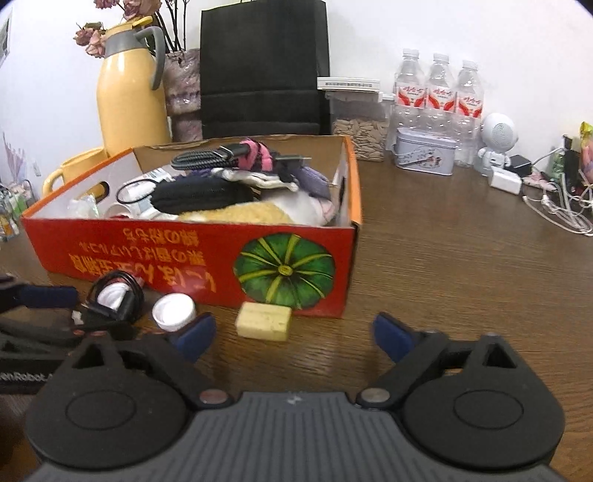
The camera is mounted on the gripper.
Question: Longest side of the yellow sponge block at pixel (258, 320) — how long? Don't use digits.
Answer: Three centimetres.

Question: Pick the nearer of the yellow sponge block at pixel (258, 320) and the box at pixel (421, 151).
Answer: The yellow sponge block.

